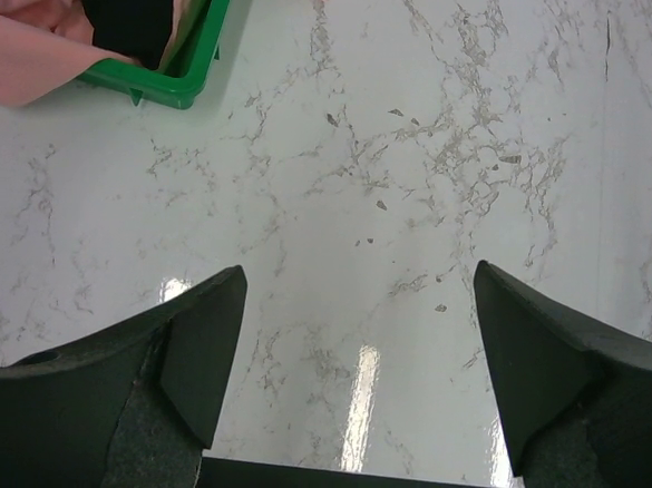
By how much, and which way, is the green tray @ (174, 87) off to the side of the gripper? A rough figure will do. 12 centimeters left
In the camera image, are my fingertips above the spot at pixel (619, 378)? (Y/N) Y
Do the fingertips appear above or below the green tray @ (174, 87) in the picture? below
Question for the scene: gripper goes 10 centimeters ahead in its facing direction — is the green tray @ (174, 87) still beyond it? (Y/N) Y
